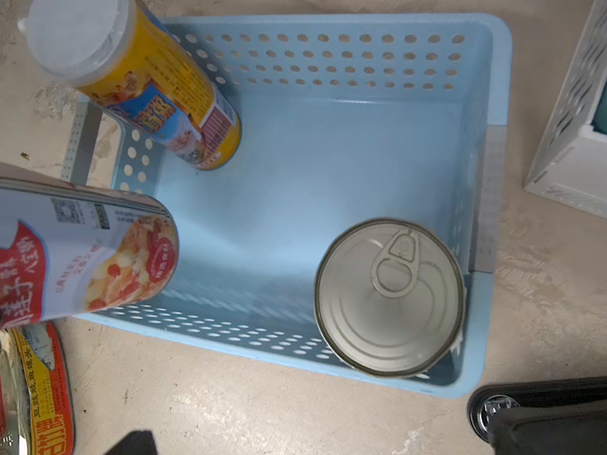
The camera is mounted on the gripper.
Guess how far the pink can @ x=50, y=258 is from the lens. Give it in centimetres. 15.5cm
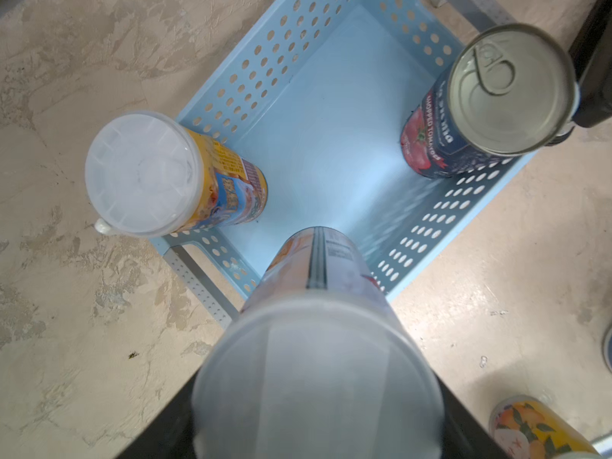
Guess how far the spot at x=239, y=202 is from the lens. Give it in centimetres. 19.8cm
